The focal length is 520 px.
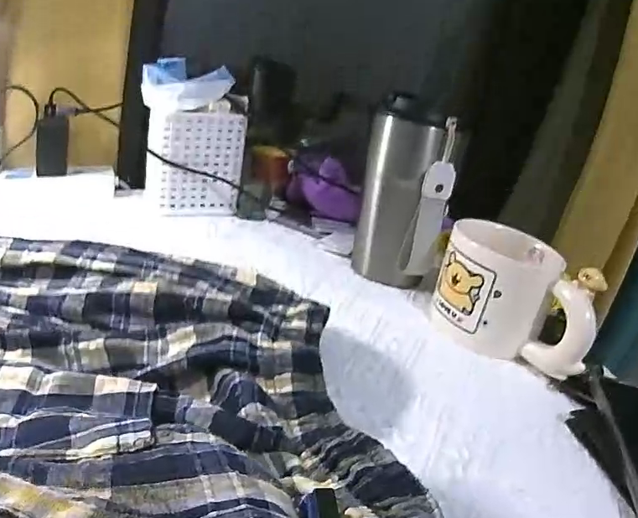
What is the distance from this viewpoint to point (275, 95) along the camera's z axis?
0.649 metres

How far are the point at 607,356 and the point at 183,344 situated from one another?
0.736 meters

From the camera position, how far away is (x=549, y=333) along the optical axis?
0.372 metres

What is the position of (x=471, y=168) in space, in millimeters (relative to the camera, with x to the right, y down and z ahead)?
(227, -142, 752)

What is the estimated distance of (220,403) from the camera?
0.226 metres

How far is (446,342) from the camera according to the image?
0.384 meters

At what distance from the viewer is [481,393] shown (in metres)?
0.329

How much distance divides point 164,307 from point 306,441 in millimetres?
133

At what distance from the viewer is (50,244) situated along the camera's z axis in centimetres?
35.2

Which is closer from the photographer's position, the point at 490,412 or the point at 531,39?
the point at 490,412

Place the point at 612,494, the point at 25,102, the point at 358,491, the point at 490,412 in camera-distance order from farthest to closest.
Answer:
the point at 25,102 > the point at 490,412 > the point at 612,494 > the point at 358,491

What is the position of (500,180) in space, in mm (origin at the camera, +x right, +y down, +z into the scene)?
(277, -130, 761)

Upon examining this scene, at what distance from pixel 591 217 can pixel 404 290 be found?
1.177 ft

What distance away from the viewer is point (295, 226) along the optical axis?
0.549 m

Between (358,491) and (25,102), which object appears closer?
(358,491)

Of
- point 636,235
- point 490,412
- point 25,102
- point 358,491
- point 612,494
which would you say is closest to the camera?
point 358,491

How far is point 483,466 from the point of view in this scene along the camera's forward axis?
0.261 m

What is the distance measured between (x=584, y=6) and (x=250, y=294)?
2.277 feet

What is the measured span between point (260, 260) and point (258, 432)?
272 millimetres

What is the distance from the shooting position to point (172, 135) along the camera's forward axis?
0.498m

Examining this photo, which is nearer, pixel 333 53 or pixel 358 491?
pixel 358 491

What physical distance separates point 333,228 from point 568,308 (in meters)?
0.266

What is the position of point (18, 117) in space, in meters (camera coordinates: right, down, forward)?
(-0.349, -0.189, 0.533)
